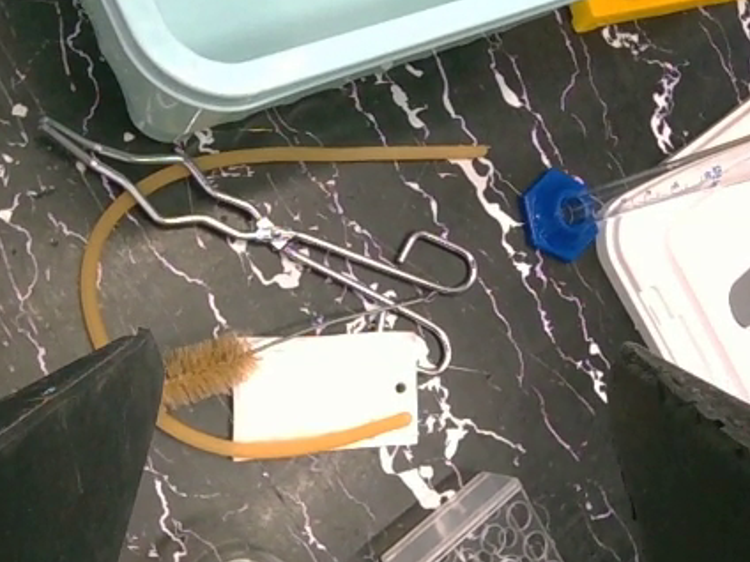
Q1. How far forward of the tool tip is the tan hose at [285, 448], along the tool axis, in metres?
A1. 0.085 metres

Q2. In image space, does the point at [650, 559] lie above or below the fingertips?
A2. below

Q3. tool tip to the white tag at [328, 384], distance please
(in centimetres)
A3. 24.4 centimetres

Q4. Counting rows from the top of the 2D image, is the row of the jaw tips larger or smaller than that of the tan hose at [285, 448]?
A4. smaller

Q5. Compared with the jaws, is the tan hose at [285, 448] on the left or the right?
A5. left

